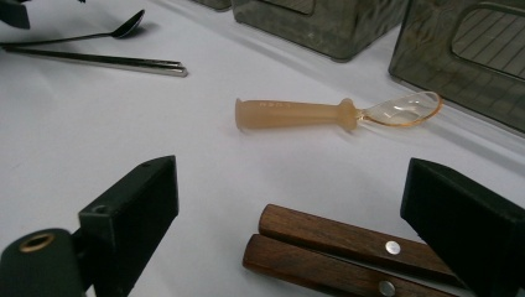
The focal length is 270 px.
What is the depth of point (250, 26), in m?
0.29
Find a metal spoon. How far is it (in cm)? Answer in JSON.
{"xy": [131, 22], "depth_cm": 30.3}
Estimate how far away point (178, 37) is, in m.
0.29
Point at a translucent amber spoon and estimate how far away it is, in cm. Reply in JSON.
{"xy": [404, 111], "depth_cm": 17.7}
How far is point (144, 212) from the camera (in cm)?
6.9
